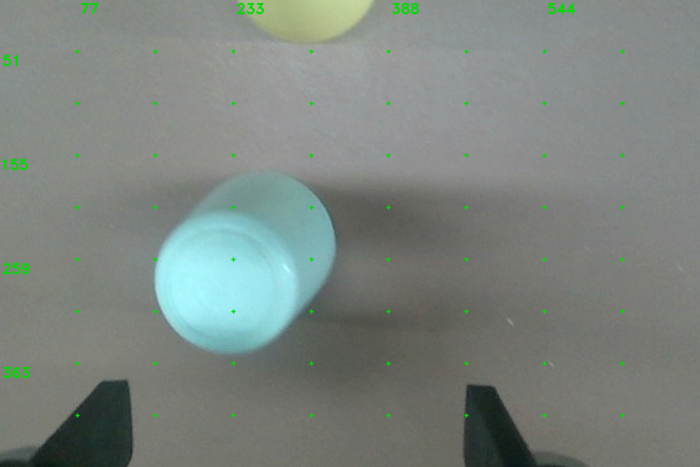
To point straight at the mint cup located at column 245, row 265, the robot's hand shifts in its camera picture up.
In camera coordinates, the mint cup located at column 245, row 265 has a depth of 8 inches.
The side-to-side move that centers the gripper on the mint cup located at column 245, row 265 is 1 inch to the left.
